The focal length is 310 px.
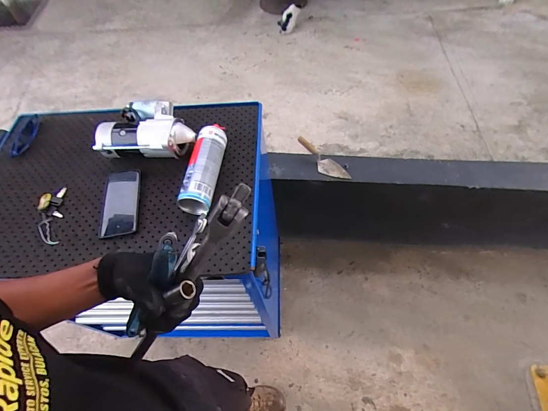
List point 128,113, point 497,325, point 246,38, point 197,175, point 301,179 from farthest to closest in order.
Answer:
point 246,38, point 497,325, point 301,179, point 128,113, point 197,175

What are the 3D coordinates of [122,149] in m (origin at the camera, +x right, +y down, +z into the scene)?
(-0.344, -0.127, 0.712)

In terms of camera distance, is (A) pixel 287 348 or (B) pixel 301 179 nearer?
(B) pixel 301 179

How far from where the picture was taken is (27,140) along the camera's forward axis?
0.815m

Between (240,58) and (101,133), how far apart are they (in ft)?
6.863

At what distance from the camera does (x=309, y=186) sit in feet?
4.209

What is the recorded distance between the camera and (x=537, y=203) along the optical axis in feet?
4.181

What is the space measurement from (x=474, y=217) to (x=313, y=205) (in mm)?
722

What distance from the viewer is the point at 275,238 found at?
1.600 metres

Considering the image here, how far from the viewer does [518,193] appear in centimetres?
123.3

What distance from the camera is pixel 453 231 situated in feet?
5.009

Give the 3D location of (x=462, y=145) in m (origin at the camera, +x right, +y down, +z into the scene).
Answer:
(1.222, -0.390, 2.031)

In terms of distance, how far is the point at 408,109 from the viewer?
2289mm

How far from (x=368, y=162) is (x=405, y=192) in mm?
195

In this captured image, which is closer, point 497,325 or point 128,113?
point 128,113

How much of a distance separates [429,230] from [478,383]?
2.163 ft

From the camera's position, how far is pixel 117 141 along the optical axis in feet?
2.338

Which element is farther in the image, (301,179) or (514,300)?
(514,300)

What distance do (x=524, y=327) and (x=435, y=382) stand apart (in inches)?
19.26

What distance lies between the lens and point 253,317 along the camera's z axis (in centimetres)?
96.7

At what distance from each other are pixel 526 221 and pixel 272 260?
1.153m

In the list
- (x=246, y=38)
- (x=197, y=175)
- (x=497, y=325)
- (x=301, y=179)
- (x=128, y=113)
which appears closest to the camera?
(x=197, y=175)

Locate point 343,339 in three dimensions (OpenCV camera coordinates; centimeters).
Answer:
(31.0, 60.2, 140.8)
